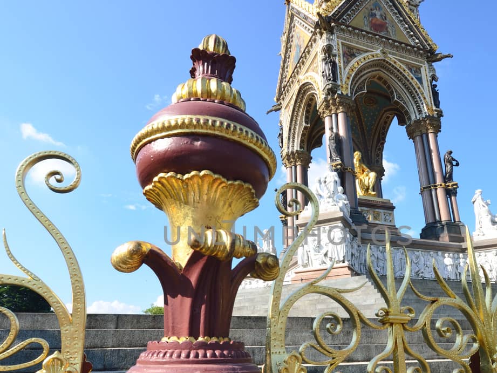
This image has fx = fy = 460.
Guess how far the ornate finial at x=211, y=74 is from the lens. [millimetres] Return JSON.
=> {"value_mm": 1235}
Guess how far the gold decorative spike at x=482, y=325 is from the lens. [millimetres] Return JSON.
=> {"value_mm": 1463}
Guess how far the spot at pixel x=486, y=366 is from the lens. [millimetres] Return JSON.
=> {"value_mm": 1467}
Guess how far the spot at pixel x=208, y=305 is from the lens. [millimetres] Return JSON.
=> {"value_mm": 1070}
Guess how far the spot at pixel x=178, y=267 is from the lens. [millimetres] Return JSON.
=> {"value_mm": 1083}
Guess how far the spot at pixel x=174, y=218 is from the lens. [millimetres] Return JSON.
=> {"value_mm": 1125}
